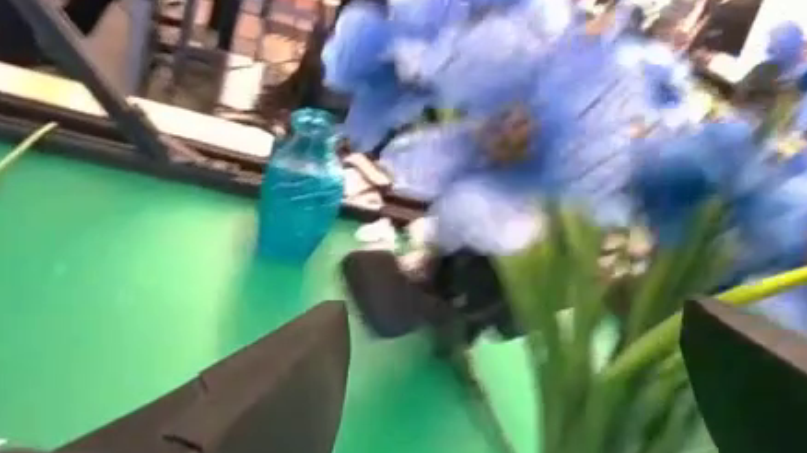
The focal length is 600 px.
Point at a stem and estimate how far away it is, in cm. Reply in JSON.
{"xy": [8, 159], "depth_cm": 51.4}
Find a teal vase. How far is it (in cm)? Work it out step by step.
Location: (299, 203)
Edges: (289, 261), (317, 110)
Span in the image = √((317 − 289)² + (261 − 110)²) = 154 px
Actual span ≈ 13.5 cm
Depth = focal length × actual span / span in the image = 600 × 13.5 / 154 = 52.6 cm
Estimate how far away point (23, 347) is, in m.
0.36
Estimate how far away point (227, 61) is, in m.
2.94
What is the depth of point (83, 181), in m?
0.54
